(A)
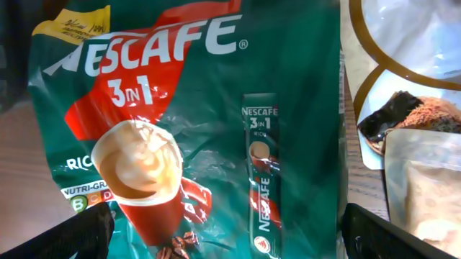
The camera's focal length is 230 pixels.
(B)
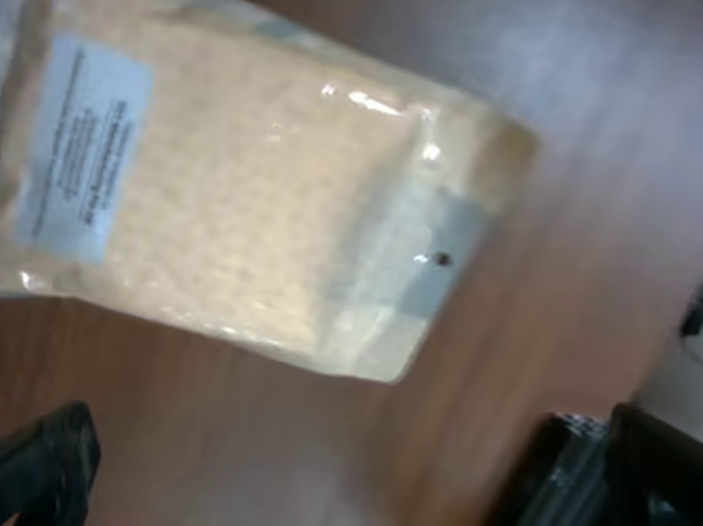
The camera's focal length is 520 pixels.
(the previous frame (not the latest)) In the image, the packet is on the right.
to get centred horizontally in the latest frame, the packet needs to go right.
